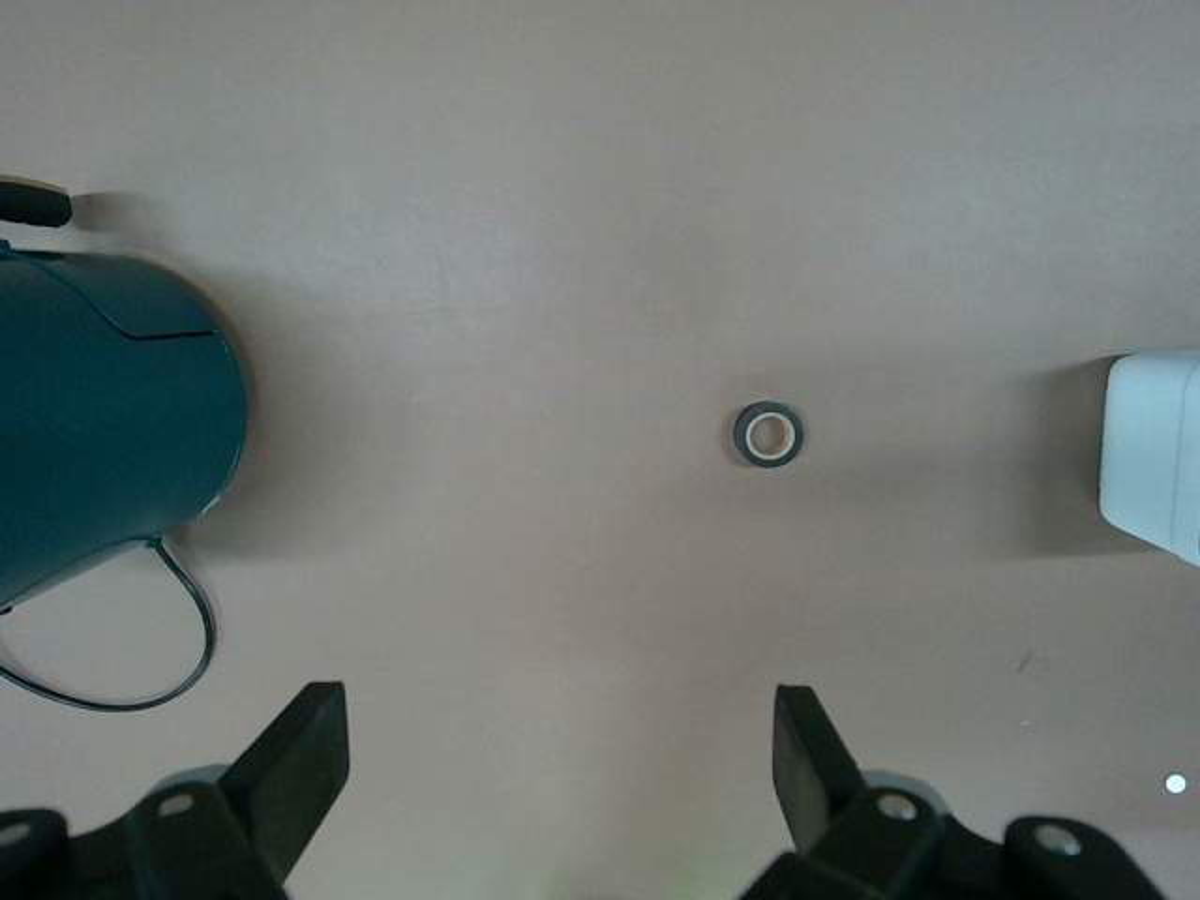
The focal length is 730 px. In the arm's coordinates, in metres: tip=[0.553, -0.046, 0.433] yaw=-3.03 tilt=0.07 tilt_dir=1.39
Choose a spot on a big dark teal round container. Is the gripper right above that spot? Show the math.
Big dark teal round container: pixel (94, 434)
Spot straight below the gripper: (604, 450)
Error right in the picture ≈ -0.297 m
Error up in the picture ≈ 0.039 m
Picture right, in the arm's axes = (cos(yaw), sin(yaw)) = (cos(-3.03), sin(-3.03)) = (-0.994, -0.111)
Picture up, in the arm's axes = (-sin(yaw), cos(yaw)) = (0.111, -0.994)
Move = error right × picture right + error up × picture up = -0.297 × (-0.994, -0.111) + 0.039 × (0.111, -0.994) = (0.300, -0.006) m
New position = tip + move = (0.553, -0.046) + (0.300, -0.006) = (0.853, -0.052) m
Length of the move = √(0.300² + (-0.006)²) = 0.300 m
Lined up (within 0.02 m)? 0.300 ≥ 0.02, so no
